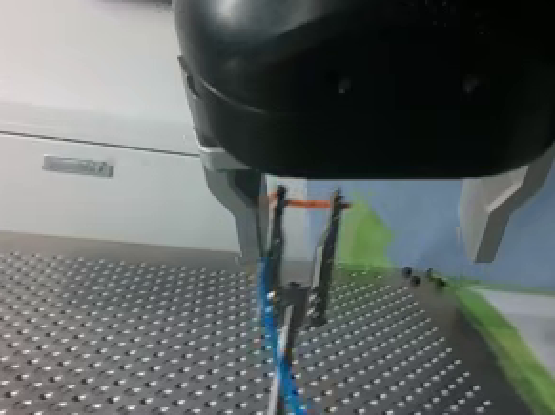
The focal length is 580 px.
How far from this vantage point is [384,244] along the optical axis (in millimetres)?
705

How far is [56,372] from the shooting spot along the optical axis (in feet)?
1.289

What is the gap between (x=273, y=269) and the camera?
25.1cm

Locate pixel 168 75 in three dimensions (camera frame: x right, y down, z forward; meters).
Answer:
(-0.228, -0.280, 1.262)

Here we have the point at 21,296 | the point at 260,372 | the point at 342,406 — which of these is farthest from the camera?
the point at 21,296

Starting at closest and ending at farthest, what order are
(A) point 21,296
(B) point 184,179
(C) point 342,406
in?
(C) point 342,406 → (A) point 21,296 → (B) point 184,179

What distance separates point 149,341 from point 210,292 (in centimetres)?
11.1

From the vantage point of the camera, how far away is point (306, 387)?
40.7 cm

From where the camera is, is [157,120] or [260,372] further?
[157,120]

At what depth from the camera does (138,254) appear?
0.631 metres

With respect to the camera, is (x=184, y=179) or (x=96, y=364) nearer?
(x=96, y=364)

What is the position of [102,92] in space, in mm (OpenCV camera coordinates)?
(-370, -244, 1274)

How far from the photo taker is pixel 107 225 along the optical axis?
3.645 feet

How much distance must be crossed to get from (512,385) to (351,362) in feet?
0.423

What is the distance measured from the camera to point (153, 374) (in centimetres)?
40.4

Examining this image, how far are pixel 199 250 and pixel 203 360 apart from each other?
0.804 ft

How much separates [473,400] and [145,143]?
2.712 ft

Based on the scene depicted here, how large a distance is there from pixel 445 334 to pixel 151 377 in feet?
0.889

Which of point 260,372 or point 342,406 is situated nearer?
point 342,406

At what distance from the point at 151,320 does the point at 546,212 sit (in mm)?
710

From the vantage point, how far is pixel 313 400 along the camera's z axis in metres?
0.392

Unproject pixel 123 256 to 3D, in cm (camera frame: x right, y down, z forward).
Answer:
(-16.0, 5.1, 61.7)

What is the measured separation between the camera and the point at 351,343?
481mm
